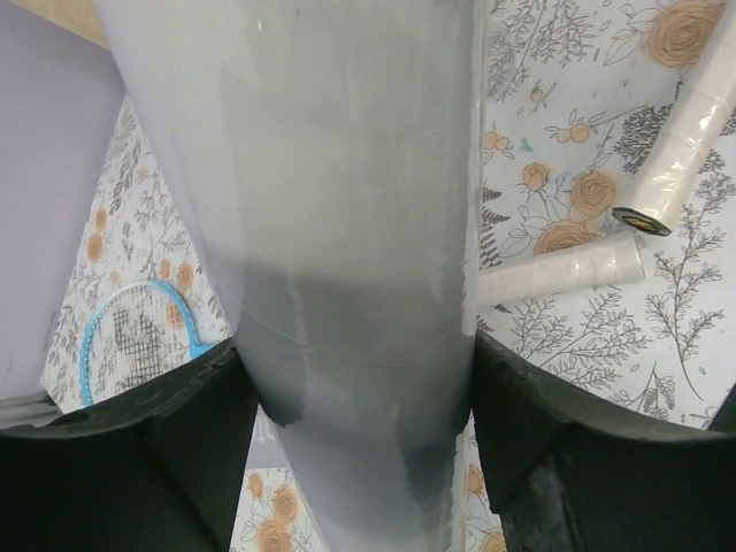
- Checking: how far is the point at [382, 419] from my camera right now? Roughly is fine.
- Roughly 10 cm.
- Note to self: check how much farther the point at [60, 308] is from the camera than the point at [488, 328]. Roughly is fine.
- 33 cm behind.
- For my depth test, please say which of the point at [542, 404] and the point at [688, 60] is the farther object.
- The point at [688, 60] is farther.
- Is the point at [288, 354] less than 4.9 cm from the camera?
- nope
